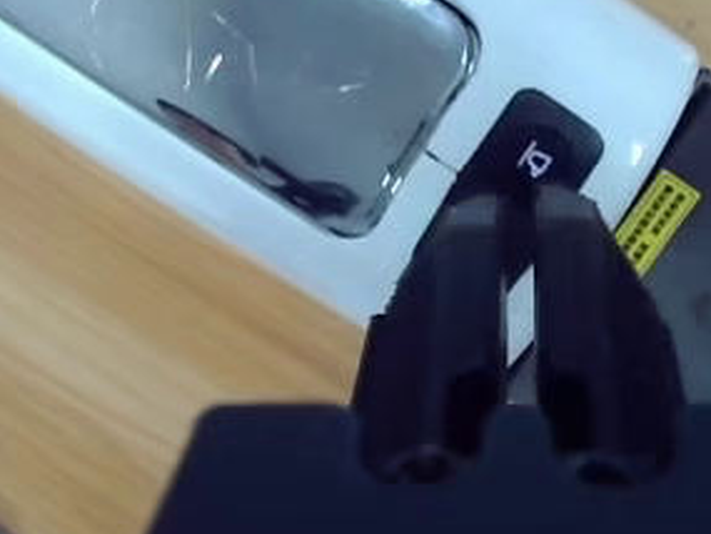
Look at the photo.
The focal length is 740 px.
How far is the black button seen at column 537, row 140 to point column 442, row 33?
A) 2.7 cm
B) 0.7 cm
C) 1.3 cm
A
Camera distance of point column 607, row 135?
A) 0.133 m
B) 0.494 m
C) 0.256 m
A
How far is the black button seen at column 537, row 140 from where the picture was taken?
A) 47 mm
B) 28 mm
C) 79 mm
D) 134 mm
D
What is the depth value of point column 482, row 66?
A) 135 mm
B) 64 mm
A
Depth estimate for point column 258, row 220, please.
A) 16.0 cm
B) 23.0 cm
A
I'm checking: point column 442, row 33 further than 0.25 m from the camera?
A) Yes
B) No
B
